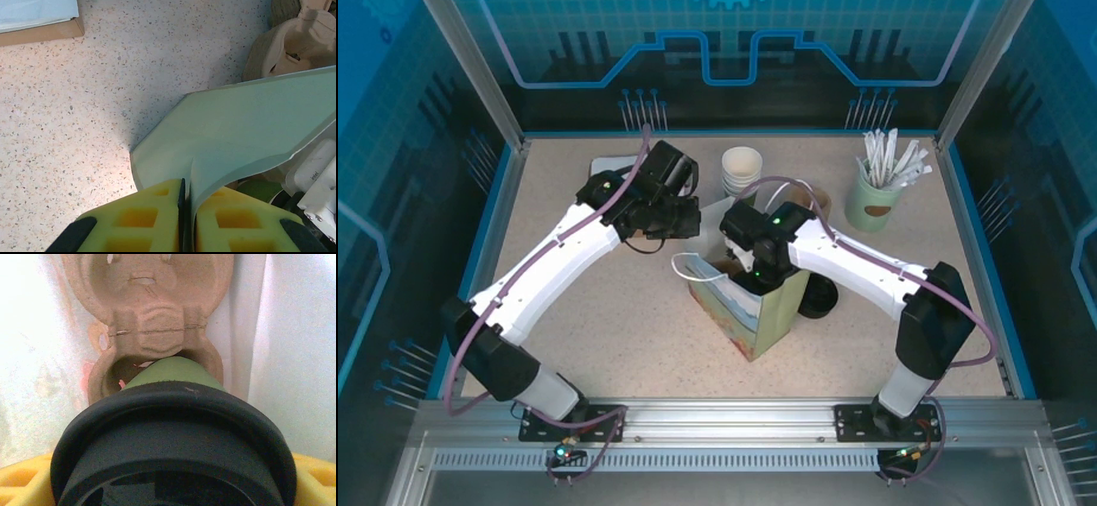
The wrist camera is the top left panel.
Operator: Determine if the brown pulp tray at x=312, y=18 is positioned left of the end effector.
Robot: No.
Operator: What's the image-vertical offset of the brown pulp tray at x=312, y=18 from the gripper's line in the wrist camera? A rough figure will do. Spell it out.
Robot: Up by three centimetres.
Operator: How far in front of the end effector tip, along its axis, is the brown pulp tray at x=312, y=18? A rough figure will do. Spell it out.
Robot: Twenty-three centimetres.
